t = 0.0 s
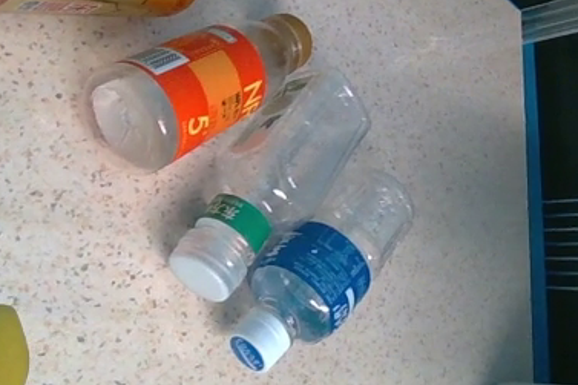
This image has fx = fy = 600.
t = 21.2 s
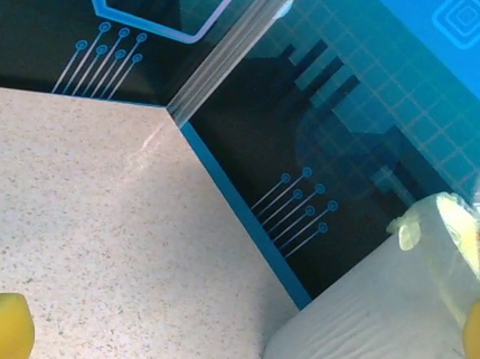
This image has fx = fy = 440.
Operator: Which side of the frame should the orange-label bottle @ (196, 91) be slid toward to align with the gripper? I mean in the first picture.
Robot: Right
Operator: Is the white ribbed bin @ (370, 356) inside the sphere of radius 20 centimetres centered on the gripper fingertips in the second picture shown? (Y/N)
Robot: N
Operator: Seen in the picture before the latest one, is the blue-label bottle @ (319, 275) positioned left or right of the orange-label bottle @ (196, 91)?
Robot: Right
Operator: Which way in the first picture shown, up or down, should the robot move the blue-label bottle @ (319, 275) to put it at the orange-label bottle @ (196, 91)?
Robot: Up
